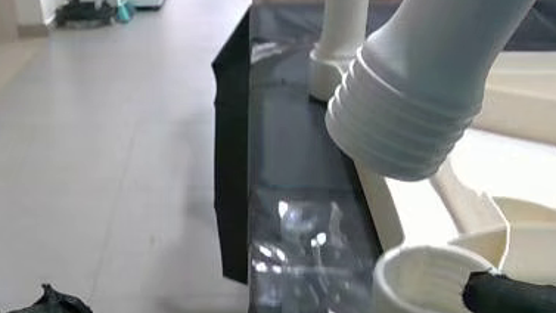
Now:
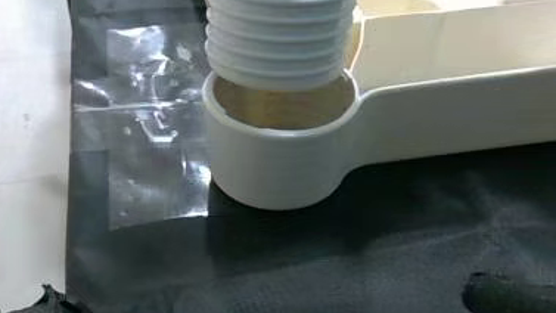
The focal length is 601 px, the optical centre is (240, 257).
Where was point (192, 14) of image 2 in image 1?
[352, 196]
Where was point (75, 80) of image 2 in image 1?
[251, 239]
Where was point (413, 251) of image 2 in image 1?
out of view
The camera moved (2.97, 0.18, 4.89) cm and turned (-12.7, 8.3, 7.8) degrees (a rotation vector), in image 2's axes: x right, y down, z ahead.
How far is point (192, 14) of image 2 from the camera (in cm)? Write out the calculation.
Same point in image 1: (352, 196)
Lens distortion: small
With the camera's turn undone = (352, 196) rotated by (12.7, -8.3, -7.8) degrees = (248, 49)
Disparity in x = 248 - 192 = 56 px
Pixels from centre = 248 - 240 = 8 px
Depth = (focal length · move right - pixels from centre · move ahead) / disparity = (601 · 2.97 - 8 · 4.89) / 56 = (1784.97 - 39.12) / 56 = 1745.85 / 56 = 31.2 cm
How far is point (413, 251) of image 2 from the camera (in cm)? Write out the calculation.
Same point in image 1: out of view, so can't triangulate
Depth ≈ 20.3 cm
